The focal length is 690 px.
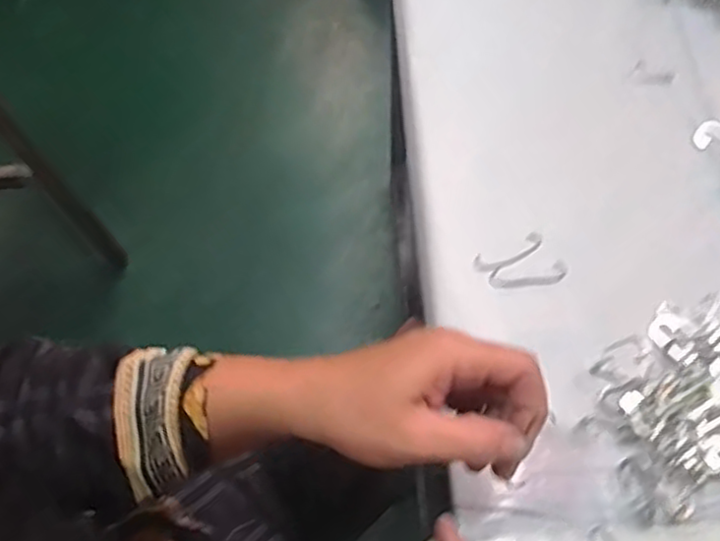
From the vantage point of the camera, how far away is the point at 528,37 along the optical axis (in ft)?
1.999

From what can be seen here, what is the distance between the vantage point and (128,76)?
6.384ft

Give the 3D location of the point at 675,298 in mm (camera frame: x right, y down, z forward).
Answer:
(224, 20, 494)

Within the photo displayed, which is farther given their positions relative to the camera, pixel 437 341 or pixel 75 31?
pixel 75 31

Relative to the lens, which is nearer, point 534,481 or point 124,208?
point 534,481

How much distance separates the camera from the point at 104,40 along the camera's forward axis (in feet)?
6.388

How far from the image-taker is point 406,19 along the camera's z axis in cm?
62.0

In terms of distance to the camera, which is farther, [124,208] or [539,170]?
[124,208]

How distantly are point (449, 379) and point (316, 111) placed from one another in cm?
141.3

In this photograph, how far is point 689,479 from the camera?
0.430m

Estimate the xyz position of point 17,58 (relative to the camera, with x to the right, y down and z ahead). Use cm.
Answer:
(-94.9, -58.7, 190.8)

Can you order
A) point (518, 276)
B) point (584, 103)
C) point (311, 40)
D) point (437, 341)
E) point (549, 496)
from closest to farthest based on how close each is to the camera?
point (437, 341) → point (549, 496) → point (518, 276) → point (584, 103) → point (311, 40)

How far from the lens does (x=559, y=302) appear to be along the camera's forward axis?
49.7 cm

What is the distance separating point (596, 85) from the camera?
580 millimetres

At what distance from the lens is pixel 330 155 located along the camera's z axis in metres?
1.573

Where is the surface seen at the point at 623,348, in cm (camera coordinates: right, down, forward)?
(18.1, 5.4, 47.9)

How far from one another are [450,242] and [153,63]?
1704 millimetres

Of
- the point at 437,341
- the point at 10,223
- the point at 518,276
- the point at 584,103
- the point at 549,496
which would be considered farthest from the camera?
the point at 10,223

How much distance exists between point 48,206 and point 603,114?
4.119ft

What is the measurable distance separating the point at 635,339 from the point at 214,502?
0.338 meters

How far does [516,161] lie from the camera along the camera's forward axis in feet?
1.805

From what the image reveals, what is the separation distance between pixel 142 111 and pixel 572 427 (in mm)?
1726

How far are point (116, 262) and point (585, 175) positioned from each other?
44.94 inches
